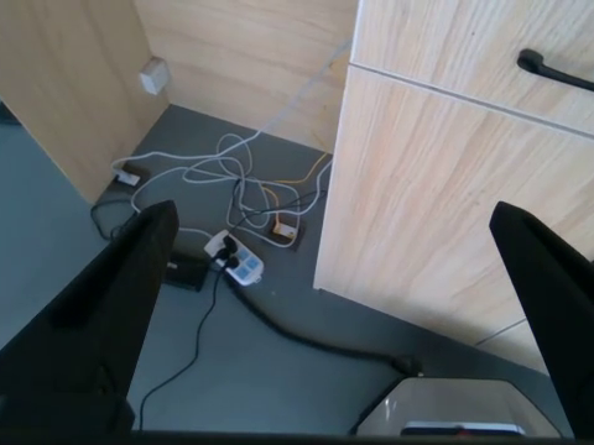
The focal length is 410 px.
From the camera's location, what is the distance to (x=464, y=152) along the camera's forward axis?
49.1cm

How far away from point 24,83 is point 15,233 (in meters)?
0.441

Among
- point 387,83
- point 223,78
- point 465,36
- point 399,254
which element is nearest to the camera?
point 465,36

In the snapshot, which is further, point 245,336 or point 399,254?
point 245,336

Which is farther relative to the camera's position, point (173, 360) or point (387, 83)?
point (173, 360)

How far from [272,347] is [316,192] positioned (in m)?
0.453

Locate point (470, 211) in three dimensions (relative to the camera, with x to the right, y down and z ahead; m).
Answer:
(0.247, -0.015, 0.577)

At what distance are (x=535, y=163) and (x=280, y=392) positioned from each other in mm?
750

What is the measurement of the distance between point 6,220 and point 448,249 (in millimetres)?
1131

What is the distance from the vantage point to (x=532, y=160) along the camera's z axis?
463 millimetres

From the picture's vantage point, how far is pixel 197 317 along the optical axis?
103.9cm

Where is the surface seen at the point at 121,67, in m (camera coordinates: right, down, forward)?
(-0.452, -0.403, 1.094)

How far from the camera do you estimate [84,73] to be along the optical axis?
100.0 centimetres

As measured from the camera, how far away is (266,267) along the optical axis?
1.102m

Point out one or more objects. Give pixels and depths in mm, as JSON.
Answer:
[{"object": "drawers", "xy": [506, 186], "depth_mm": 511}]

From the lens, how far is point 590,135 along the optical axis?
41.1cm

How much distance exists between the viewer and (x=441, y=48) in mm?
397

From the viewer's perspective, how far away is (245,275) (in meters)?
1.067
